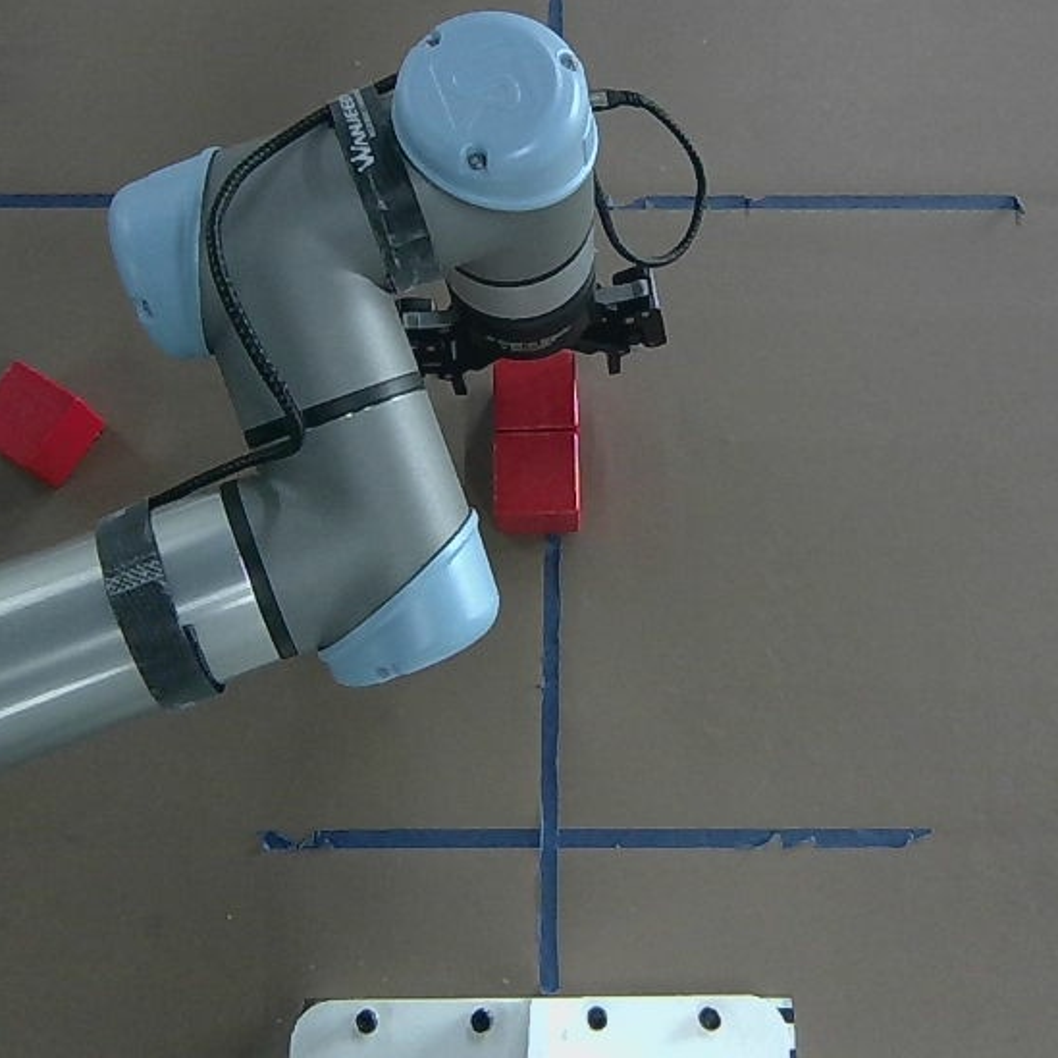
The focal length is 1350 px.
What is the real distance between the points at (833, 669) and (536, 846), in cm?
19.8
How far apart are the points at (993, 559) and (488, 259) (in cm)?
41.2
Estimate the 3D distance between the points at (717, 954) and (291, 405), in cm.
42.0
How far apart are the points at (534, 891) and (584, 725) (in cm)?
9.4
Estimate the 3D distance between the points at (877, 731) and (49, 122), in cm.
66.6
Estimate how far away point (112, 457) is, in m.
0.829
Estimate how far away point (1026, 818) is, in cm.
76.4
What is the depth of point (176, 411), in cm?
84.5
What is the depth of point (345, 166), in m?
0.520
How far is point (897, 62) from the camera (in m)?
0.939
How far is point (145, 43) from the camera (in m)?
0.936
